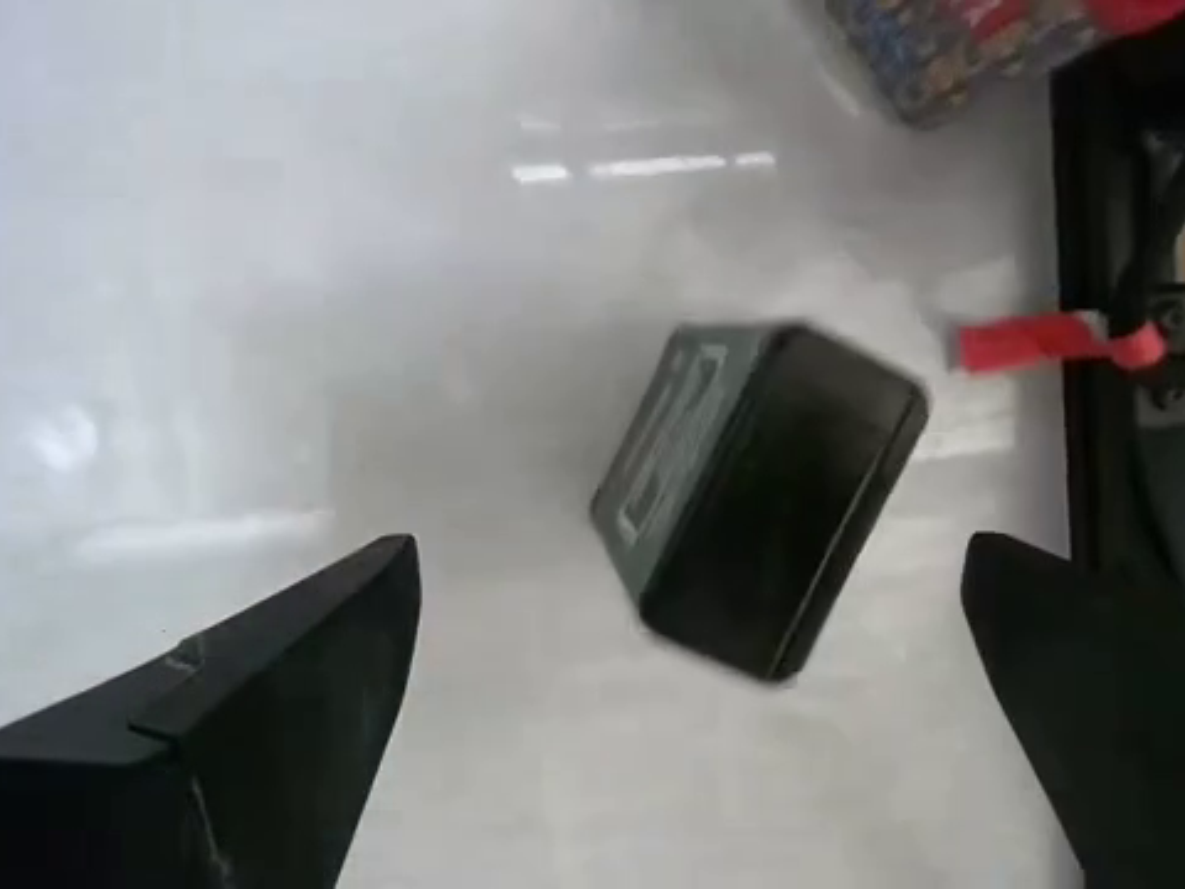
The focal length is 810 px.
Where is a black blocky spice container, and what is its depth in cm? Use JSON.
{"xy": [761, 495], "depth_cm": 14.1}
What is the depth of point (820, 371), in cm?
13.9
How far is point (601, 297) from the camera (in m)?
0.217
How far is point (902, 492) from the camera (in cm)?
24.1
